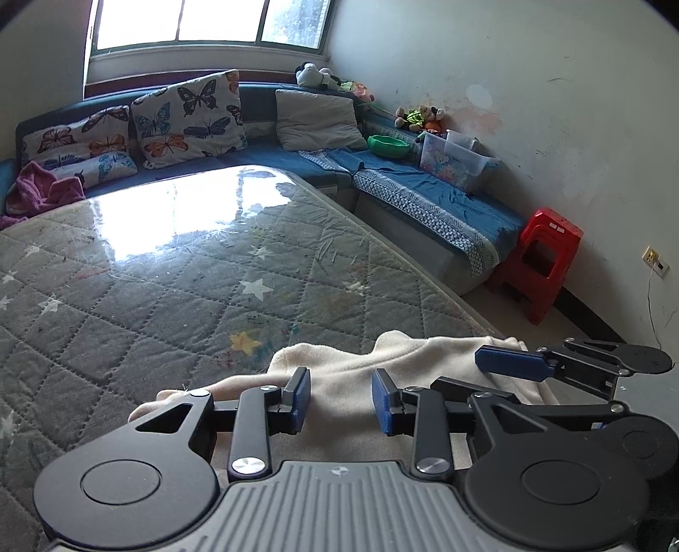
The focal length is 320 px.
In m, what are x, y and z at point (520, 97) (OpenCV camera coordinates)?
(1.014, -1.128, 1.289)

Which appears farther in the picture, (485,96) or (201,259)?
(485,96)

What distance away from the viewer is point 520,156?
57.15 inches

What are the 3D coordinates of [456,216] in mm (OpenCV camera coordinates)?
(508, -356, 1283)

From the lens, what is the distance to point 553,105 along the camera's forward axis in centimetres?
116.1

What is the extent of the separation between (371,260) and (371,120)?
2.07 m

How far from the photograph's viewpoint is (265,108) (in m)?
1.60

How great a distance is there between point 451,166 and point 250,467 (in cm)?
183.2

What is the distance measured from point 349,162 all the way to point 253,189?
1.31 m

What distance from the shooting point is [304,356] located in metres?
0.19

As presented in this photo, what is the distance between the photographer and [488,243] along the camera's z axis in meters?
1.17

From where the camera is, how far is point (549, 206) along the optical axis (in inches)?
56.06

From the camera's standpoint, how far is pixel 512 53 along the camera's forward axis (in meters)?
1.18

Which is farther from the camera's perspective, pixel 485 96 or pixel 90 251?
pixel 485 96

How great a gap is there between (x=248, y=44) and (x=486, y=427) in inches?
109.92

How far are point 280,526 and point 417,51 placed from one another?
2409 mm

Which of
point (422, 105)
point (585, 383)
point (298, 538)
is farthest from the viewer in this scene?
point (422, 105)

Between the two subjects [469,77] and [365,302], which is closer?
[365,302]

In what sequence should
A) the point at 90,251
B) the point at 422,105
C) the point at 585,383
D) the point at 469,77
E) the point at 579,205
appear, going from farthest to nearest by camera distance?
the point at 422,105 > the point at 469,77 > the point at 579,205 > the point at 90,251 > the point at 585,383

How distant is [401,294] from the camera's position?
28.5 cm

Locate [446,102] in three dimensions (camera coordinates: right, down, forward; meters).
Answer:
(0.685, -1.260, 1.673)

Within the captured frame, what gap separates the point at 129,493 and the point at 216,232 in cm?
29.7

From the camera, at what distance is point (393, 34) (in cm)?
168.3
